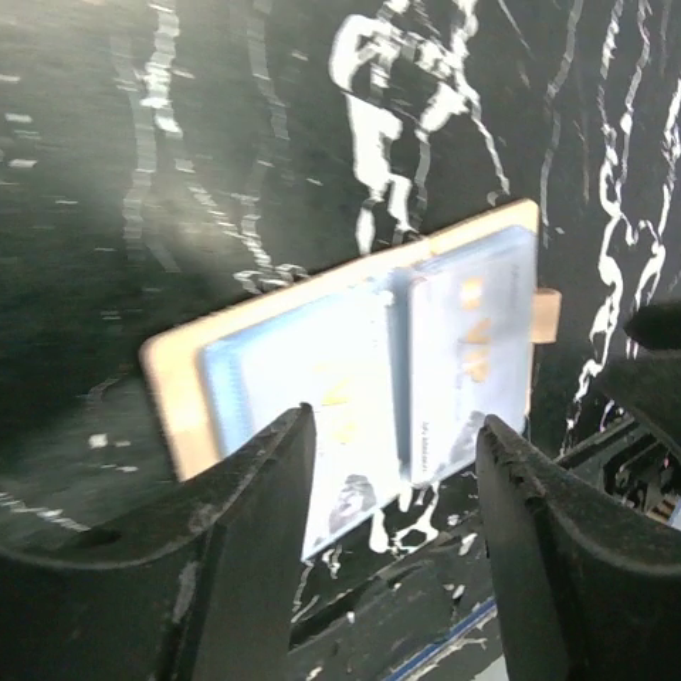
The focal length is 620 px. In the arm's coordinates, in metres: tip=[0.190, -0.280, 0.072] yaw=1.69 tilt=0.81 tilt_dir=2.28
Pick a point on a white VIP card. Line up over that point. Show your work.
White VIP card: at (471, 287)
Spot straight below the gripper: (282, 349)
Gap right in the picture ≈ 0.074 m
Gap up in the picture ≈ 0.003 m
Picture right, in the arm's axes = (cos(yaw), sin(yaw)) = (cos(1.69), sin(1.69)) = (-0.119, 0.993)
Picture up, in the arm's axes = (-sin(yaw), cos(yaw)) = (-0.993, -0.119)
Move = gap right × picture right + gap up × picture up = 0.074 × (-0.119, 0.993) + 0.003 × (-0.993, -0.119) = (-0.012, 0.073) m
New position = tip + move = (0.190, -0.280) + (-0.012, 0.073) = (0.178, -0.207) m
Distance to move = √((-0.012)² + 0.073²) = 0.074 m
Already lined up (within 0.02 m)? 0.074 ≥ 0.02, so no
